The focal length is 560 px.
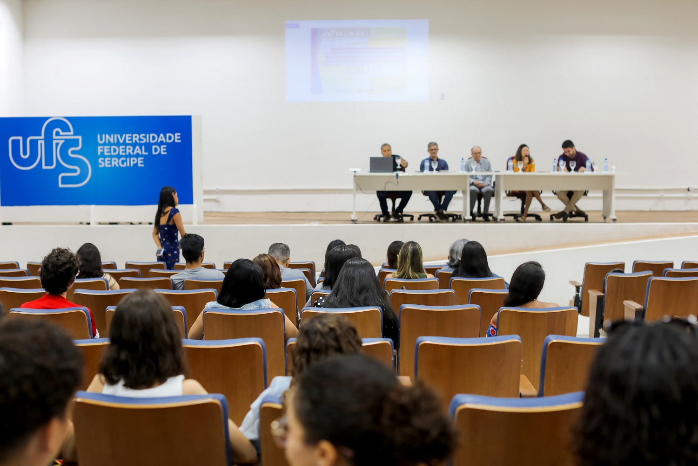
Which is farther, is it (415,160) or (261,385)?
(415,160)

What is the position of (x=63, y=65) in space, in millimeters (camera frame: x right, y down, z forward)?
(-5513, -3226, 10727)

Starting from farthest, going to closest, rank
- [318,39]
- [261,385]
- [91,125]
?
[318,39]
[91,125]
[261,385]

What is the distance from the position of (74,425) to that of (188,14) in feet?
34.3

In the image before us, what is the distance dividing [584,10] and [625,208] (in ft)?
12.5

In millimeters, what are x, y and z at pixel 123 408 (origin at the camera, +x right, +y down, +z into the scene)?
(-584, 454, 1440)

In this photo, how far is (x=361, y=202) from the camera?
10.9 meters

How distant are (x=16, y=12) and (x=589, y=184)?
10.6 metres

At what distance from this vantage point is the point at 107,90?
423 inches

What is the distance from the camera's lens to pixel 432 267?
5656 mm

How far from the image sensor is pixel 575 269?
6816mm

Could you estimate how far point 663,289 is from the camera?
375 cm

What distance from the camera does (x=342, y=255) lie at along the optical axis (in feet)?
12.4

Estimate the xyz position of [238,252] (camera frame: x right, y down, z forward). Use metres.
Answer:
(-1.45, 0.26, 7.31)

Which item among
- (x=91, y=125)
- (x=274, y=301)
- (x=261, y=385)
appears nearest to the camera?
(x=261, y=385)

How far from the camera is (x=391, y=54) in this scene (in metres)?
10.5

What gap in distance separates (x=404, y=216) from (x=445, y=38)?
3737 millimetres

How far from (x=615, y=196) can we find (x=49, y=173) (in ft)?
31.8

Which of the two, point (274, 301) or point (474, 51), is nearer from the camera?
point (274, 301)

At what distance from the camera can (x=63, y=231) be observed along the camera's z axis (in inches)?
282

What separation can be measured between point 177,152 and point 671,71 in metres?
9.23

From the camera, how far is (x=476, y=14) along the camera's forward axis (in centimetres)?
1046
